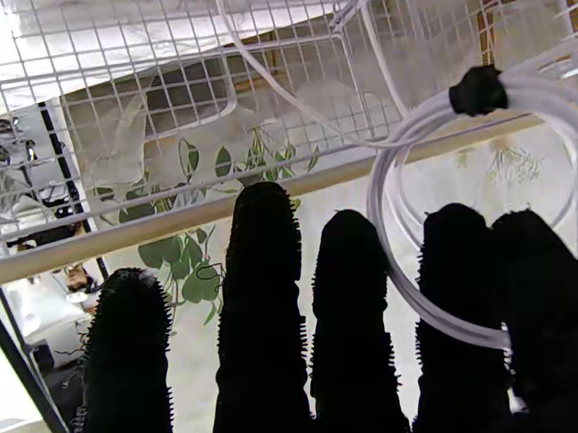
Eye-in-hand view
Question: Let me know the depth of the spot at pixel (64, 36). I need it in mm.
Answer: Roughly 395 millimeters

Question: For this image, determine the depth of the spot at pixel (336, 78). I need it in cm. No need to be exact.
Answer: Roughly 72 centimeters

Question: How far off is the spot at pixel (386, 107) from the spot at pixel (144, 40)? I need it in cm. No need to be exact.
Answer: Roughly 40 centimeters

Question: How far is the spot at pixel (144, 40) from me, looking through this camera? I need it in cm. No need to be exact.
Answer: Roughly 43 centimeters

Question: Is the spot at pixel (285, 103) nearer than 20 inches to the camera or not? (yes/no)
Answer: No

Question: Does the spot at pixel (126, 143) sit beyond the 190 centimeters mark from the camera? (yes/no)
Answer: No

